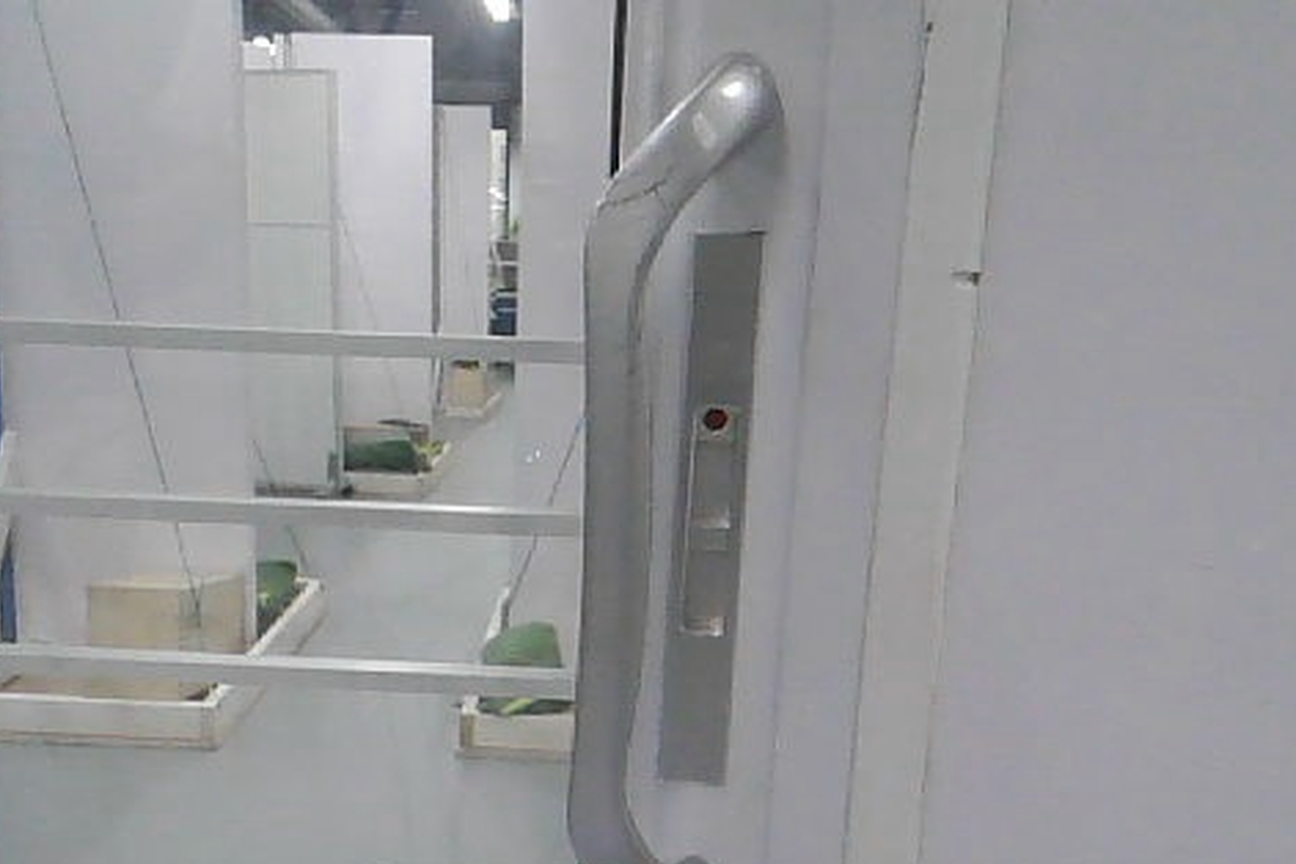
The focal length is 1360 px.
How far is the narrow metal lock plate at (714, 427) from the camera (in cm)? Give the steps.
Actual span ≈ 20.8 cm
Edge pixels: (691, 779), (728, 235)
Span in the image = sqrt((728 - 691)^2 + (779 - 235)^2) = 545 px
Depth = focal length * actual span / span in the image = 1360 * 20.8 / 545 = 51.9 cm
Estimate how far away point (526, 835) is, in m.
0.579
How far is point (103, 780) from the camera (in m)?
0.586
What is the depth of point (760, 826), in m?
0.551
